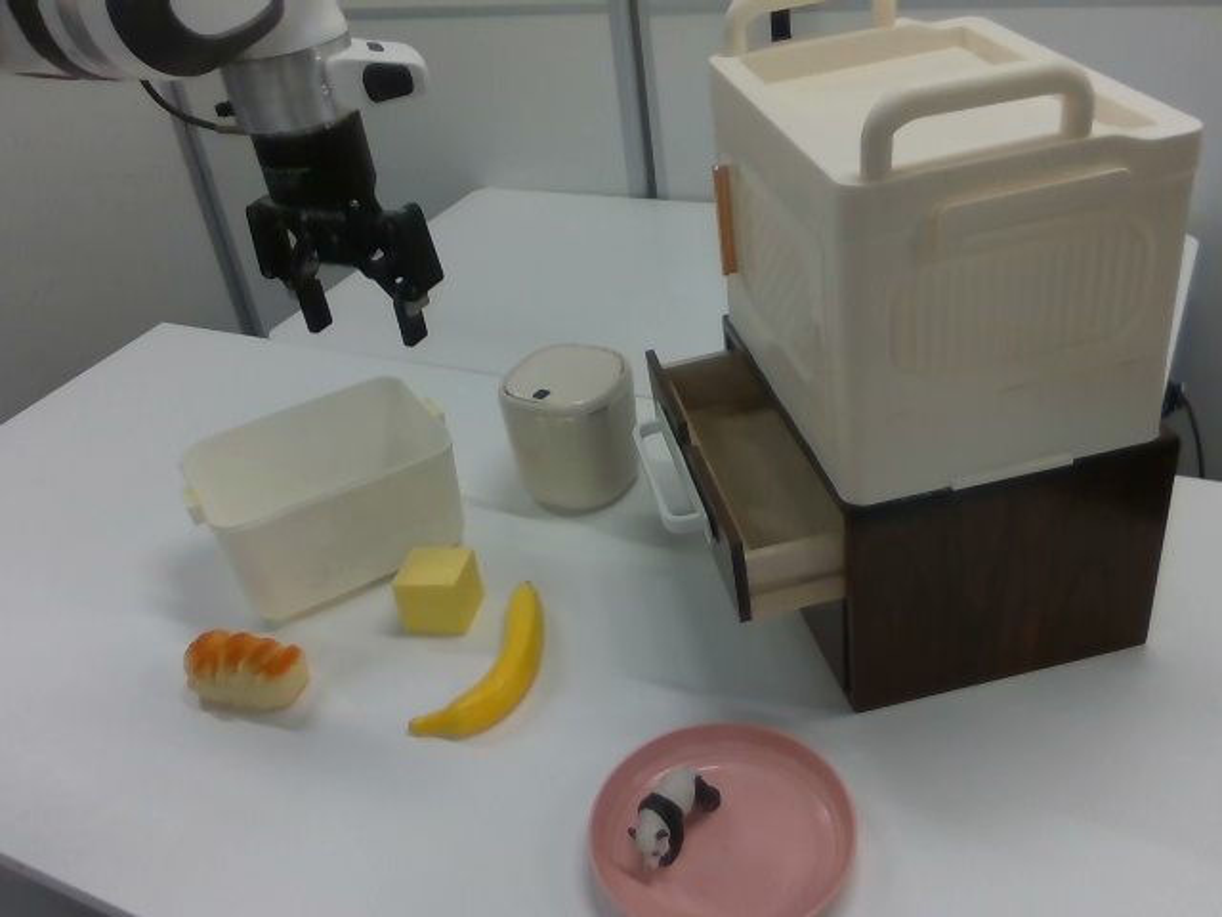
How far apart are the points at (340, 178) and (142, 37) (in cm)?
16.8
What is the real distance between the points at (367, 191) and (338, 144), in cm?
4.0
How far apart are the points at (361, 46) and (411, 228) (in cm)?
12.1
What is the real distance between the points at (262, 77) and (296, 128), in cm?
4.2
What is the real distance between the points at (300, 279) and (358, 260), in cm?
7.1
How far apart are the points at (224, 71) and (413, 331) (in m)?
0.21
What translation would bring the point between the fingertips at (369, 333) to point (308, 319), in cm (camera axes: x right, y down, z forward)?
-4.8, -1.1, 0.6
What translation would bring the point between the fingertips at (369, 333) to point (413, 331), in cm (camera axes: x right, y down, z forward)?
3.9, 0.2, -3.5
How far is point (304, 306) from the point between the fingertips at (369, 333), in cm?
5.3
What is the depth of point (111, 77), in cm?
68.8
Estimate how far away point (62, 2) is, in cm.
64.2
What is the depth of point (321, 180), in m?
0.78
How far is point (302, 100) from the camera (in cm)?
74.0
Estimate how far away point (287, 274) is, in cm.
86.5
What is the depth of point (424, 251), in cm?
81.0
